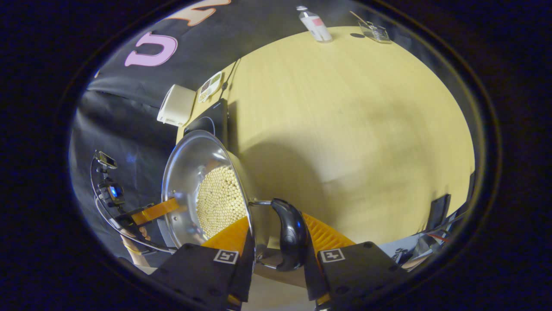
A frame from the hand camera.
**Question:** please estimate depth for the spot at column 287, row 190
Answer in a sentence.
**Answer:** The spot at column 287, row 190 appears at a camera distance of 28.0 cm.

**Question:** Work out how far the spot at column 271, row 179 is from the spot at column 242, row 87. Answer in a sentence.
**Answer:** The vector from the spot at column 271, row 179 to the spot at column 242, row 87 has a length of 37.3 cm.

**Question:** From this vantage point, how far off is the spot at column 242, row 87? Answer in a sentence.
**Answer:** The z-distance from the camera to the spot at column 242, row 87 is 41.6 cm.

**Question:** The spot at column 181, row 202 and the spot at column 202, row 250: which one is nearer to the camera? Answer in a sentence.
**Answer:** In the comparison between the spot at column 181, row 202 and the spot at column 202, row 250, the closer to the camera is the spot at column 202, row 250.

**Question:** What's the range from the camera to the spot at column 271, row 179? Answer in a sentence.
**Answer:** From the viewpoint of this photo, the spot at column 271, row 179 is 30.4 cm away.

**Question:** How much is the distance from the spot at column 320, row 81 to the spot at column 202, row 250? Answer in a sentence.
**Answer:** The spot at column 320, row 81 and the spot at column 202, row 250 are 38.0 cm apart.

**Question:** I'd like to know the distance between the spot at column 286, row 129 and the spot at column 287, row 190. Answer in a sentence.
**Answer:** The vector from the spot at column 286, row 129 to the spot at column 287, row 190 has a length of 14.9 cm.

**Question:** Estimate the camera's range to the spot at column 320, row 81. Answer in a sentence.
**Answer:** From the lens, the spot at column 320, row 81 is about 27.2 cm away.

